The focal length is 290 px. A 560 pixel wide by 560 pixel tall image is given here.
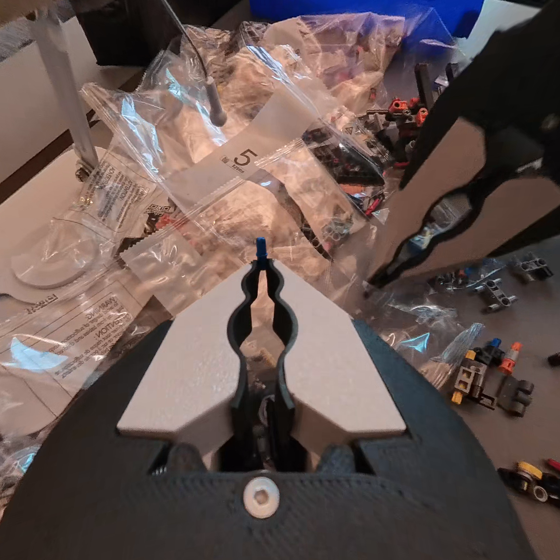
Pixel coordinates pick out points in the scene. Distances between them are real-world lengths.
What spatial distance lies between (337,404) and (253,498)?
0.03 meters

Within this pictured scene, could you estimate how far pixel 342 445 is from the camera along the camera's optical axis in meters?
0.06

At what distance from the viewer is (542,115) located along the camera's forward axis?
0.14m

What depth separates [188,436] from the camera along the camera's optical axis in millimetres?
61

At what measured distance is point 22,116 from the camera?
0.31 metres

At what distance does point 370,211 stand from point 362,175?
0.04m

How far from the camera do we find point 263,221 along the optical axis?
22.8 centimetres

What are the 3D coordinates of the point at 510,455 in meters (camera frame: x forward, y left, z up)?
(0.185, -0.142, -0.109)

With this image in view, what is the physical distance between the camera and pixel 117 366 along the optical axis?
7.5 cm

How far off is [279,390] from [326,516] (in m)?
0.03

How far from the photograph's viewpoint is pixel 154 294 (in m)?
0.18

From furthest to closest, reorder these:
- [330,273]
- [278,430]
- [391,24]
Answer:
[391,24] > [330,273] > [278,430]

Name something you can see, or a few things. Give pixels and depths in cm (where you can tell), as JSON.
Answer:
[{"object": "numbered bag", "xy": [243, 161], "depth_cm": 25.2}, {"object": "clear lego bags", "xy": [179, 209]}, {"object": "small blue pin", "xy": [261, 250], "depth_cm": 13.9}]

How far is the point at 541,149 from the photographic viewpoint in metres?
0.15

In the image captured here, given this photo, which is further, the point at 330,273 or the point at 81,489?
the point at 330,273

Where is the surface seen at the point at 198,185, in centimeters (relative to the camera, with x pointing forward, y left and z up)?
(23.1, 6.5, 7.3)

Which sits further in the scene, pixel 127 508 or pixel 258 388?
pixel 258 388

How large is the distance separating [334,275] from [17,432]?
0.23 meters
